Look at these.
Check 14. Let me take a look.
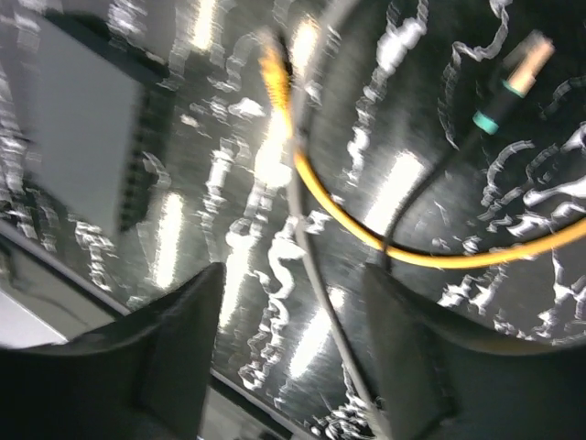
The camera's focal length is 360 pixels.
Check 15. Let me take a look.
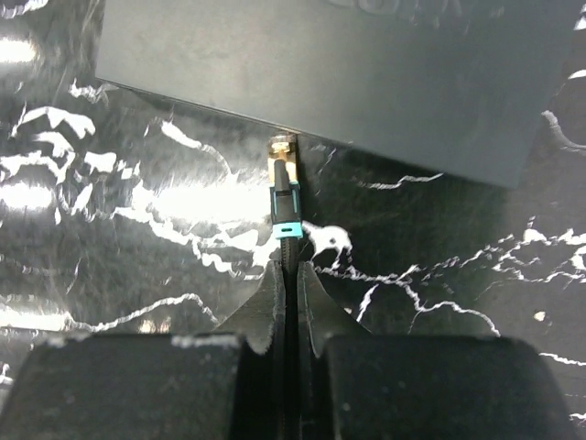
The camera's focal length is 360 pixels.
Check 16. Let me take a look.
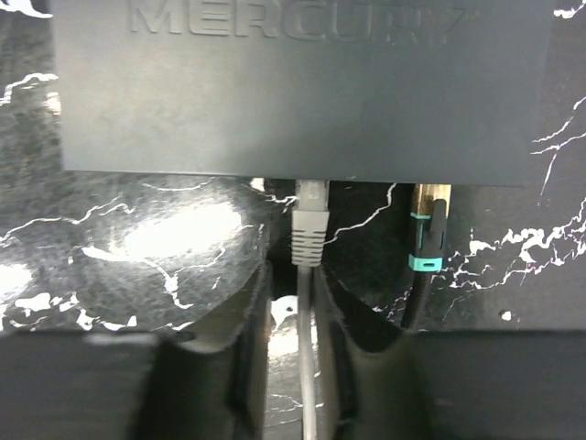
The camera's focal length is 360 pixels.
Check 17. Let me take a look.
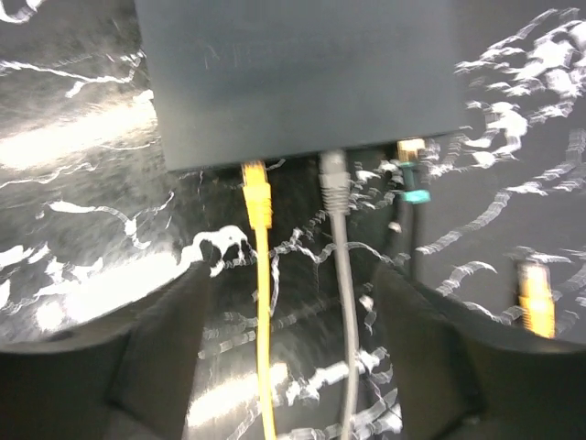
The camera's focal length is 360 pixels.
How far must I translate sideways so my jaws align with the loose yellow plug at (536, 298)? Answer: right: 15.7 cm
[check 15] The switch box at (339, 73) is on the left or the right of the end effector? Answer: right
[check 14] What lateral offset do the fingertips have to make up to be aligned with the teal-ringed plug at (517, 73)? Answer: right: 10.6 cm
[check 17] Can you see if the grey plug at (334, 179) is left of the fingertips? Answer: no
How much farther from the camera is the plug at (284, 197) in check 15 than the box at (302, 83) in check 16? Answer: 2.7 cm
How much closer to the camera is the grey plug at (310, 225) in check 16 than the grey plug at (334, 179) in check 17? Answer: 5.6 cm
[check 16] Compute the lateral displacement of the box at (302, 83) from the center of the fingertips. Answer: right: 0.4 cm
